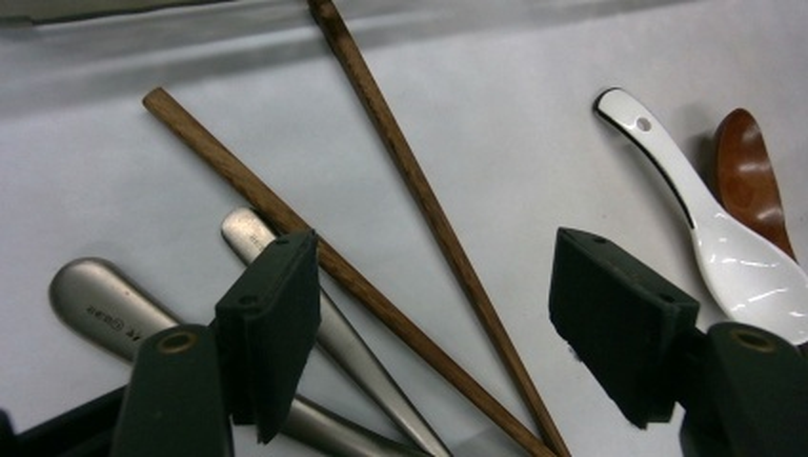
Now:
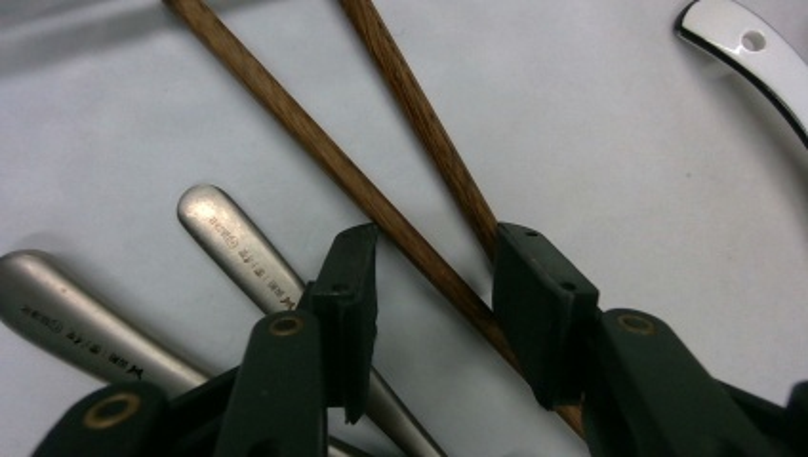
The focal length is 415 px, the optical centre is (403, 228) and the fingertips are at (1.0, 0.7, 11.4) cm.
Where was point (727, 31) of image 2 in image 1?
[627, 115]
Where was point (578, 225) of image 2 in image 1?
[529, 251]
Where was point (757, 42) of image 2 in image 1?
[646, 125]
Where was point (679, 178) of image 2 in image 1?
[598, 218]
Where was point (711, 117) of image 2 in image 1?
[618, 174]
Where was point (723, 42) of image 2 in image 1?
[624, 122]
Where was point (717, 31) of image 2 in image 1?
[621, 114]
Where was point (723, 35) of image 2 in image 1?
[624, 117]
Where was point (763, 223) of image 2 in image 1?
[653, 254]
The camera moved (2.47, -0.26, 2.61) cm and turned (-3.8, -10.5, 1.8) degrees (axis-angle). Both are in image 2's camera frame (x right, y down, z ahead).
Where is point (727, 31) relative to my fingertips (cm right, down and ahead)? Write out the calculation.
Match in image 1: (627, 115)
Lens distortion: small
Corrected for the turn = (627, 115) rotated by (3.8, 10.5, -1.8) degrees = (739, 58)
Shift in y = 58 - 31 = 27 px
Pixels from centre = 58 - 228 = -170 px
Depth = (focal length * move down - pixels from centre * move ahead) / shift = (415 * (-0.26) - (-170) * 2.61) / 27 = (-107.9 - (-443.7)) / 27 = 335.8 / 27 = 12.4 cm
Right of the camera: about 9.8 cm
Down from the camera: about -6.0 cm
From the fingertips = (right, down, depth) - fingertips = (9.8, -6.0, 12.4) - (1.0, 0.7, 11.4) = (8.8, -6.7, 1.0) cm
Between the fingers? no
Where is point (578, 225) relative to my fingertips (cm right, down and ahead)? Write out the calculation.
Match in image 1: (529, 251)
Lens distortion: small
Corrected for the turn = (529, 251) rotated by (3.8, 10.5, -1.8) degrees = (618, 219)
Shift in x = 618 - 578 = 40 px
Pixels from centre = 618 - 403 = 215 px
Depth = (focal length * move right - pixels from centre * move ahead) / shift = (415 * 2.47 - 215 * 2.61) / 40 = (1025.05 - 561.15) / 40 = 463.9 / 40 = 11.6 cm
Right of the camera = (x - centre x) * depth / focal length = (578 - 403) * 11.6 / 415 = 4.9 cm
Down from the camera = (y - centre y) * depth / focal length = (225 - 228) * 11.6 / 415 = -0.1 cm
From the fingertips = (right, down, depth) - fingertips = (4.9, -0.1, 11.6) - (1.0, 0.7, 11.4) = (3.9, -0.8, 0.2) cm
Between the fingers? maybe
